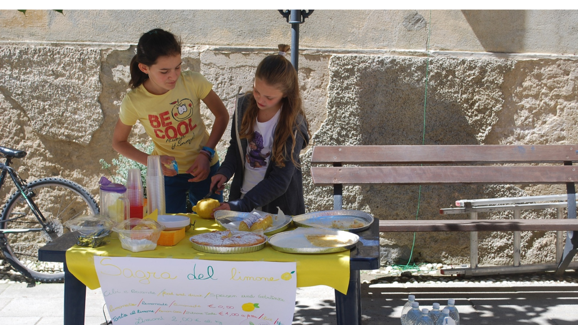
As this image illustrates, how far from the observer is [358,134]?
3924 millimetres

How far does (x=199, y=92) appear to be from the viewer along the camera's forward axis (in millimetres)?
2684

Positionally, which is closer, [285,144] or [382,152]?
[285,144]

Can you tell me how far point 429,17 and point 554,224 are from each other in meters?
1.89

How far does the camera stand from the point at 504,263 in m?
4.01

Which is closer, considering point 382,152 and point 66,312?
point 66,312

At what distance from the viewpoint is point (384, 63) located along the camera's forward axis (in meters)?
3.88

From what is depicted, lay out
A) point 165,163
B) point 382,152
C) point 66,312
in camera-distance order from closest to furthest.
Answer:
point 66,312 → point 165,163 → point 382,152

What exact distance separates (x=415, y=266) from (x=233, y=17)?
2.57 metres

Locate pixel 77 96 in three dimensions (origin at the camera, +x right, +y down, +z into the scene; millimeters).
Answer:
(-1736, -540, 3918)

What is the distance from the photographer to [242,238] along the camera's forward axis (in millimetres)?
1800

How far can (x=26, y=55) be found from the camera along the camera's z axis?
3887 mm

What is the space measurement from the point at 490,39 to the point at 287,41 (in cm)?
168

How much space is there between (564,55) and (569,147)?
0.94 metres

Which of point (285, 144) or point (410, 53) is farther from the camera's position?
point (410, 53)

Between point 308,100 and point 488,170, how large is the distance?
1498mm

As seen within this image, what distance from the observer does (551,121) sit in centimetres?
394

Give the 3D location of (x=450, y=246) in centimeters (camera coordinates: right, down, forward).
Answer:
(136, 71, 401)

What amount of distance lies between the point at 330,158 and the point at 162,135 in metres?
1.28

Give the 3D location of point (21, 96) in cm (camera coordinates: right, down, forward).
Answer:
(-219, -54, 391)

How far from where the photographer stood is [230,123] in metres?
3.91

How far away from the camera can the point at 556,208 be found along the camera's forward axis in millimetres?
3914

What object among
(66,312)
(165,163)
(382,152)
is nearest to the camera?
(66,312)
